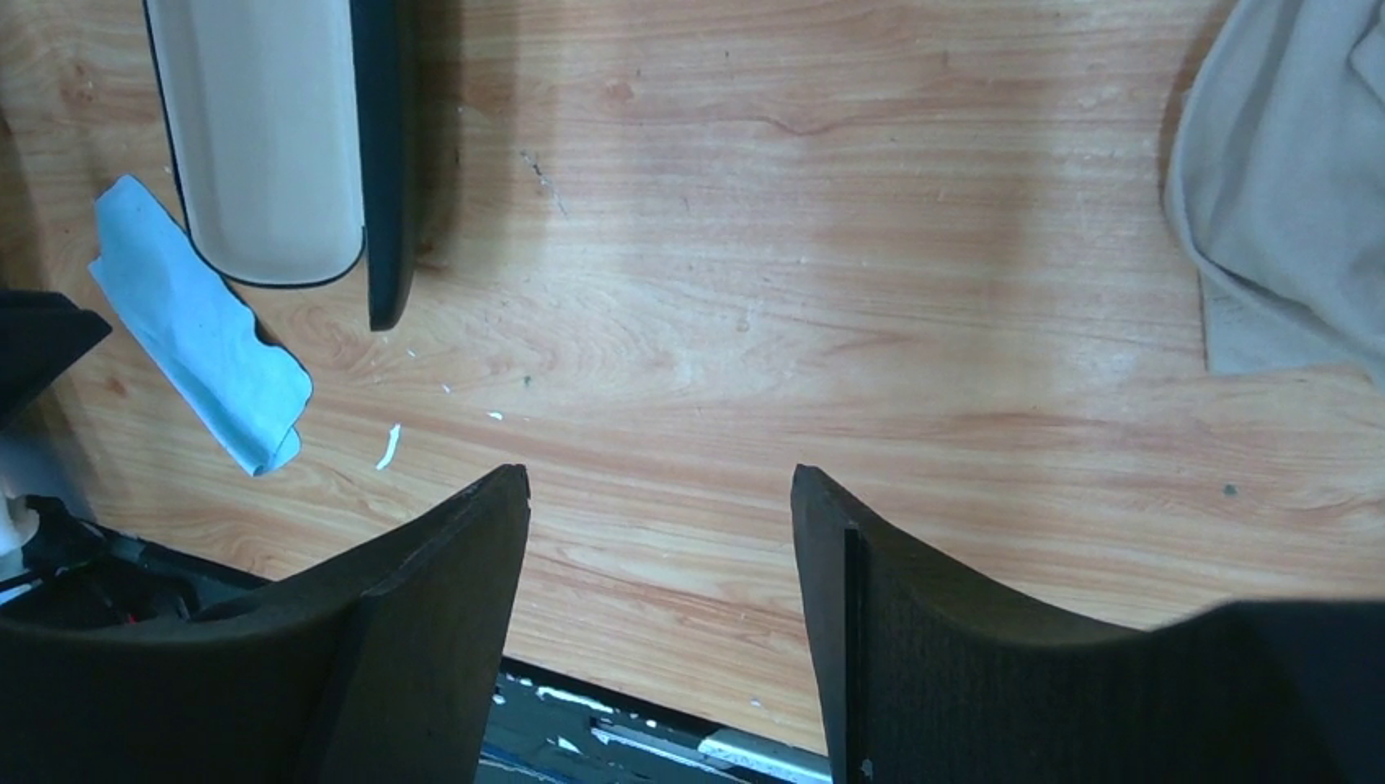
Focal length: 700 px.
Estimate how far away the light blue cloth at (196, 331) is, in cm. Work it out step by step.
Actual span ≈ 15.1 cm
Edge pixels: (96, 215), (298, 448)
Apparent span = √((298 − 96)² + (448 − 215)²) = 308 px
Distance = focal length × actual span / apparent span = 700 × 15.1 / 308 = 34.3 cm
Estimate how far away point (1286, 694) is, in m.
0.031
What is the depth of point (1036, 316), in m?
0.199
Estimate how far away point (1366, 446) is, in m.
0.179
